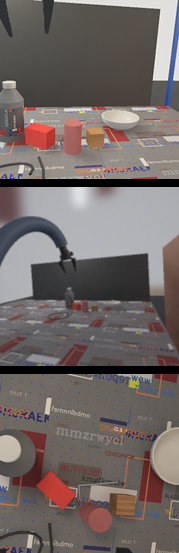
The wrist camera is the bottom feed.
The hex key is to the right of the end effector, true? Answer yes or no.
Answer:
Yes
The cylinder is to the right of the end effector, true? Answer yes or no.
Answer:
Yes
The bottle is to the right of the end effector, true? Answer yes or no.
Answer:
No
